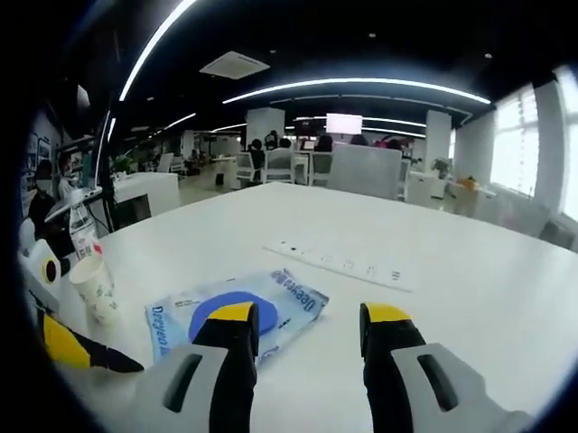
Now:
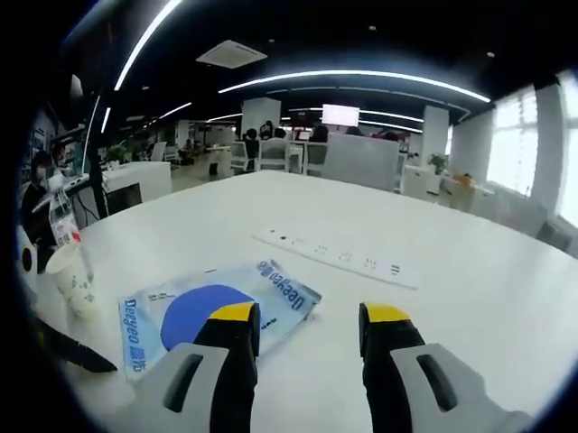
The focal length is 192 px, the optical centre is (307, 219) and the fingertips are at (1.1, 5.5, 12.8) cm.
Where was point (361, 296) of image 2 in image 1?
[363, 297]
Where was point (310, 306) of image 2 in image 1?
[319, 307]
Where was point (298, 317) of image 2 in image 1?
[309, 318]
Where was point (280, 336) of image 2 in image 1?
[294, 333]
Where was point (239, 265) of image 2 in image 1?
[253, 274]
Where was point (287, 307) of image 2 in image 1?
[300, 308]
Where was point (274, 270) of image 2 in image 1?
[287, 277]
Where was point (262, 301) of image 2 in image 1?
[278, 304]
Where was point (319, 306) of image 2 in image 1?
[326, 307]
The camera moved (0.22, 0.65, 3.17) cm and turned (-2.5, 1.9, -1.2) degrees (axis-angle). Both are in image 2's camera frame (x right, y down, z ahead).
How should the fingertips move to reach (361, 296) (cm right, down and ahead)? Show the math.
Same point in image 1: (363, 297)
Lens distortion: small
Corrected for the turn = (363, 297) rotated by (2.5, -1.9, 1.2) degrees = (354, 288)
Parallax in y = 288 - 296 = -8 px, too small to triangulate
Depth by eye ≈ 21.9 cm
Right of the camera ≈ 6.8 cm
Down from the camera ≈ 9.6 cm
From the fingertips = (right, down, depth) - fingertips = (6.8, 9.6, 21.9) - (1.1, 5.5, 12.8) = (5.7, 4.1, 9.1) cm
Would the fingertips close on that exact spot? no
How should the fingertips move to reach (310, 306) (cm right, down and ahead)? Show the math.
Same point in image 1: (319, 307)
Lens distortion: small
Corrected for the turn = (319, 307) rotated by (2.5, -1.9, 1.2) degrees = (311, 297)
Parallax in y = 297 - 306 = -9 px, too small to triangulate
Depth by eye ≈ 17.5 cm
Right of the camera ≈ 0.3 cm
Down from the camera ≈ 8.5 cm
From the fingertips = (right, down, depth) - fingertips = (0.3, 8.5, 17.5) - (1.1, 5.5, 12.8) = (-0.8, 3.0, 4.7) cm
Would the fingertips close on that exact spot? no
